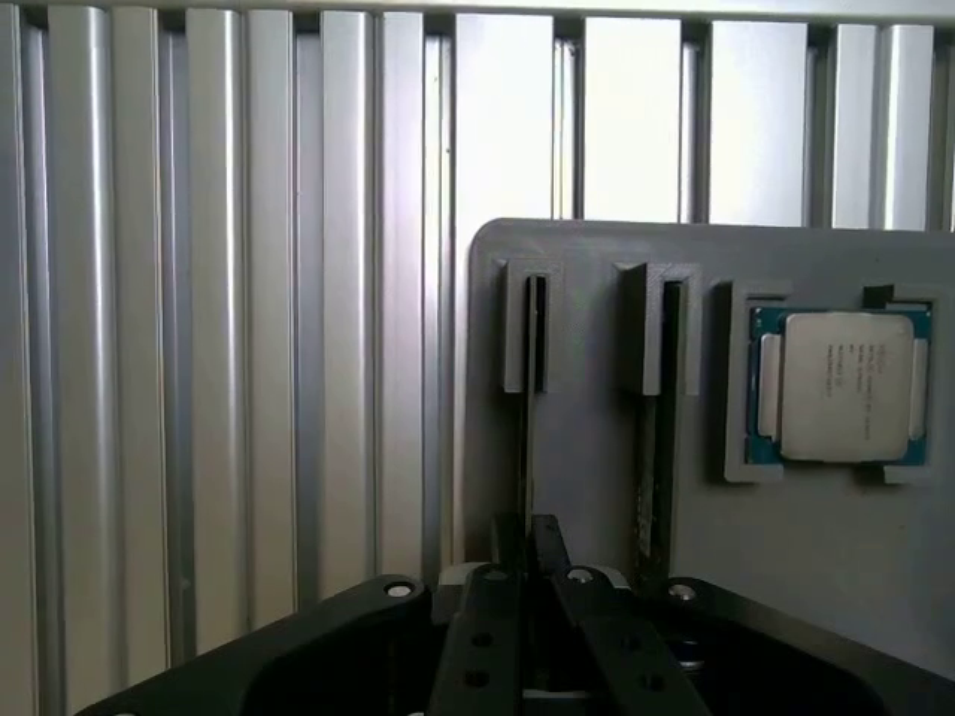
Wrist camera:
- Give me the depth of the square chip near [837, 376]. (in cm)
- Approximately 16.1 cm
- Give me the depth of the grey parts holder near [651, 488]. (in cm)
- Approximately 16.2 cm
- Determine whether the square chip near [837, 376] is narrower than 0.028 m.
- No
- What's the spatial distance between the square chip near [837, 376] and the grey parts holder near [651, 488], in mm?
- Approximately 60 mm
